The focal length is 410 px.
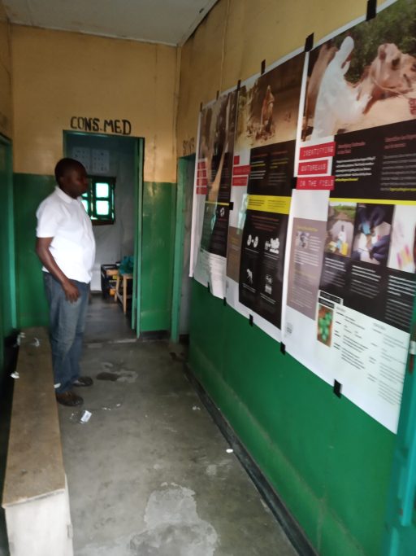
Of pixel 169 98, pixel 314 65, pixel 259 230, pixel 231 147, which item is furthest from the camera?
pixel 169 98

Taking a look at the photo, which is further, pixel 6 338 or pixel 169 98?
pixel 169 98

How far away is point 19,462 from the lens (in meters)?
1.67

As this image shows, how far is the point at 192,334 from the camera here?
12.1 ft

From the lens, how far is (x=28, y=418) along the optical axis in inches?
79.7

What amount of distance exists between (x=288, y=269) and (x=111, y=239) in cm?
505

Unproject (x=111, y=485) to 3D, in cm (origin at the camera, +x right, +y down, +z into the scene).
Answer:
(-55, 118, 232)

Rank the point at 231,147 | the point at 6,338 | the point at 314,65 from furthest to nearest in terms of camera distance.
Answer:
the point at 6,338 → the point at 231,147 → the point at 314,65

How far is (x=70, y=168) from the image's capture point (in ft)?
9.30

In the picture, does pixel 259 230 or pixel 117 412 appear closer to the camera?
pixel 259 230

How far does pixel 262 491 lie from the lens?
2.28m

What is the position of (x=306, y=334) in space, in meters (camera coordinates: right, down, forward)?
(0.44, 0.25, 1.82)

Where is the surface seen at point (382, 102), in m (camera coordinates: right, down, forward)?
(0.59, -0.59, 1.38)

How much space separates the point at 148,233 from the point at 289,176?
2.66m

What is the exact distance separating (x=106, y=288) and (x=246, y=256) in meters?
4.32

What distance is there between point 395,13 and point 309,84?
0.50m

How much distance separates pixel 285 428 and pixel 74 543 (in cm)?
114

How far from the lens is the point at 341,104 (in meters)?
1.58

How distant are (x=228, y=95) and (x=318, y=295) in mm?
1631

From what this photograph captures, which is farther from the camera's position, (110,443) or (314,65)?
(110,443)

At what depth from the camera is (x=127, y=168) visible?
6453 mm

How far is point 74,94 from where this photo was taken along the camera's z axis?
3930 millimetres

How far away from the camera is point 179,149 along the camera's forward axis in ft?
13.7
